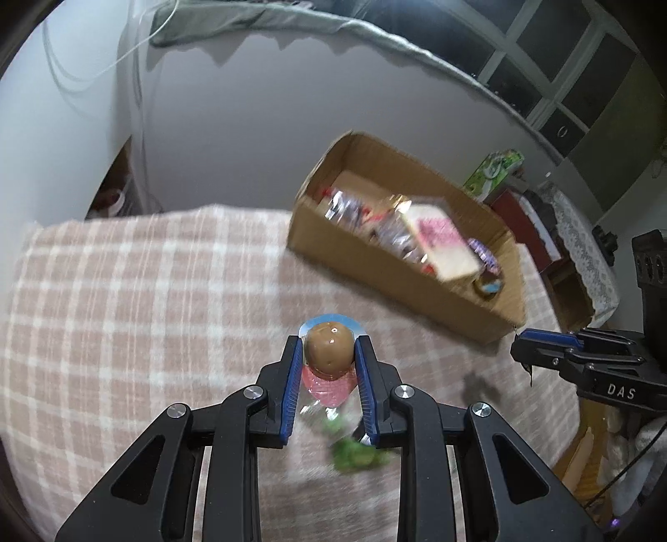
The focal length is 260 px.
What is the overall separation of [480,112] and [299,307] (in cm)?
79.0

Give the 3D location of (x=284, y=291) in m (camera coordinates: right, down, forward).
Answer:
(-0.038, 0.012, 0.215)

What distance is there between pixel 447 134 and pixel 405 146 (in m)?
0.144

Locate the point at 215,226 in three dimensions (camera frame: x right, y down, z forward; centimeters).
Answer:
(-10.7, -4.9, 22.3)

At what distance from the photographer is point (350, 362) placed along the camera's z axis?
0.119m

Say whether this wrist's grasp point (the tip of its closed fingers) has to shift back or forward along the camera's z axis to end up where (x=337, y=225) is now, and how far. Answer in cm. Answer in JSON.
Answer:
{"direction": "forward", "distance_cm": 5.4}

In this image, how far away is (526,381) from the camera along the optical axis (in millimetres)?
249

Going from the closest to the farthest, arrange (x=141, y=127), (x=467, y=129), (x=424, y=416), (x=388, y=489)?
(x=424, y=416) → (x=388, y=489) → (x=141, y=127) → (x=467, y=129)

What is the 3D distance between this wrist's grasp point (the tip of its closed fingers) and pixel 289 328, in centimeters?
7.7

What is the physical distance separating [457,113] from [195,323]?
2.624 ft

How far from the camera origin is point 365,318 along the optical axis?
0.227 metres

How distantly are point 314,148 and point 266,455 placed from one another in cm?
67.9

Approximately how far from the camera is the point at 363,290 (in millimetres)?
240

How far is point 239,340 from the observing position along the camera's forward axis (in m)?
0.183

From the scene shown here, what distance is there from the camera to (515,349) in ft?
0.482

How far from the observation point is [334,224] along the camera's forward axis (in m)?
0.186

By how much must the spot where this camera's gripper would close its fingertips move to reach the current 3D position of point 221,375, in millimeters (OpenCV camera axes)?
(-77, 37, 35)

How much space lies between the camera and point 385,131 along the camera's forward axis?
0.612m

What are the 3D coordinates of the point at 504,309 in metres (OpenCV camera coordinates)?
(0.203, 0.037, 0.245)

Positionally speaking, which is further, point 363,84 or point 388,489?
point 363,84

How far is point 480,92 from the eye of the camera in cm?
49.0

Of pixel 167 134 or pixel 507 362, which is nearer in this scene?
pixel 507 362

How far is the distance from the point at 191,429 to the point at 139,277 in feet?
0.557

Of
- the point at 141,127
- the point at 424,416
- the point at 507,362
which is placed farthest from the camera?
the point at 141,127

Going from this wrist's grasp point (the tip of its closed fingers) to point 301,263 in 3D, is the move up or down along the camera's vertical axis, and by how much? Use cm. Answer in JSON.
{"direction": "up", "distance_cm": 4.8}

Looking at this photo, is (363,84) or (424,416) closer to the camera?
(424,416)

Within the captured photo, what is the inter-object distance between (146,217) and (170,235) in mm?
37
